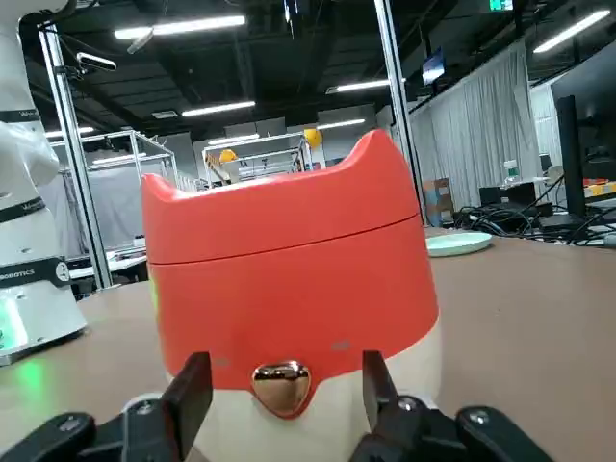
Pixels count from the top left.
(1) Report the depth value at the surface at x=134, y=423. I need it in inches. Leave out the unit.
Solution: 3.9
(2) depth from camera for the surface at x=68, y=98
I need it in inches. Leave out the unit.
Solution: 48.6
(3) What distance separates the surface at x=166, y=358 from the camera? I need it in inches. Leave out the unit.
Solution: 7.9
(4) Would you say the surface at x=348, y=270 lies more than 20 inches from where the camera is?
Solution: No.
